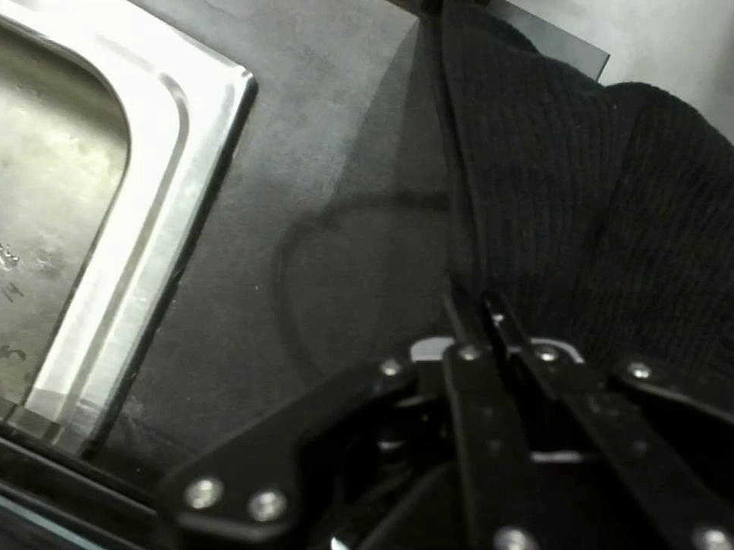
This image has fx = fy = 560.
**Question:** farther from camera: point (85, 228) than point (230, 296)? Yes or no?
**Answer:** Yes.

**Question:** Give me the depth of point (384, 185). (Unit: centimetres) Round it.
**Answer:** 29cm.

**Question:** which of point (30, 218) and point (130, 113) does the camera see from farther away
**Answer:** Point (30, 218).

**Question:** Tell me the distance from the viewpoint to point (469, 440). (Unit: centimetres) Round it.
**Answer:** 9cm.

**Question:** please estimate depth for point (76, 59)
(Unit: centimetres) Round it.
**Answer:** 29cm.

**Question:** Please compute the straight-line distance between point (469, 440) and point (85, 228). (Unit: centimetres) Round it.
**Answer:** 40cm.

